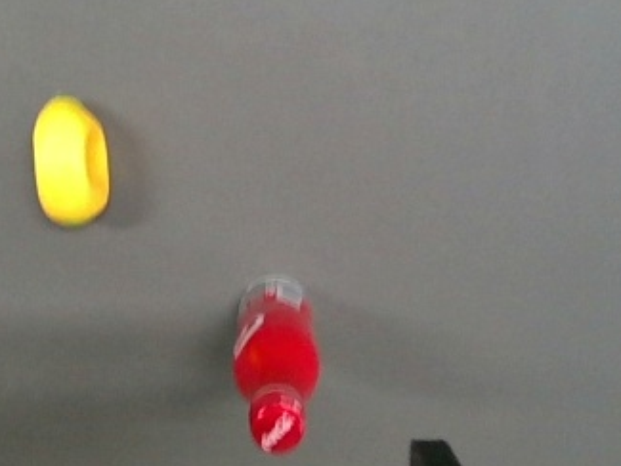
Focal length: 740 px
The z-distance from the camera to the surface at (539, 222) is 55 centimeters.
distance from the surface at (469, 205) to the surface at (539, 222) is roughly 5 centimeters
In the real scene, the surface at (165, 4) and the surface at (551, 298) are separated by 35 centimeters, point to point.
